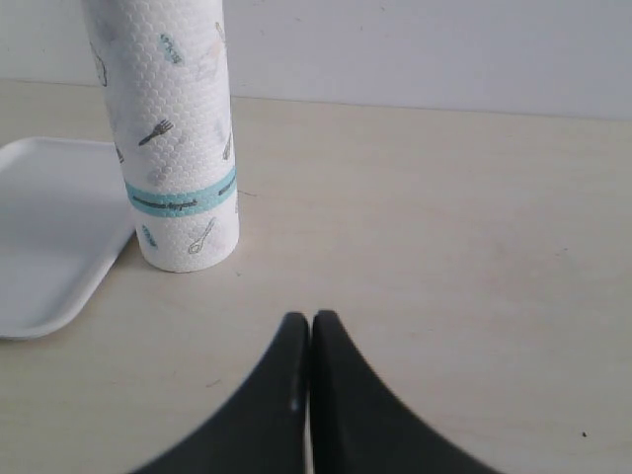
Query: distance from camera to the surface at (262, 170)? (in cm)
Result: 51.9 centimeters
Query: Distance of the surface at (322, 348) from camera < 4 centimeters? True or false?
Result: false
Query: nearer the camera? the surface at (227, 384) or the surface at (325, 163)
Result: the surface at (227, 384)
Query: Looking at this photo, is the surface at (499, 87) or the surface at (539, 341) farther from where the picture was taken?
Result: the surface at (499, 87)
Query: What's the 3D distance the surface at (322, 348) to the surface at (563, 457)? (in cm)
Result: 24.2 centimeters
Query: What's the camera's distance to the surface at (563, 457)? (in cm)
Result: 26.8 centimeters
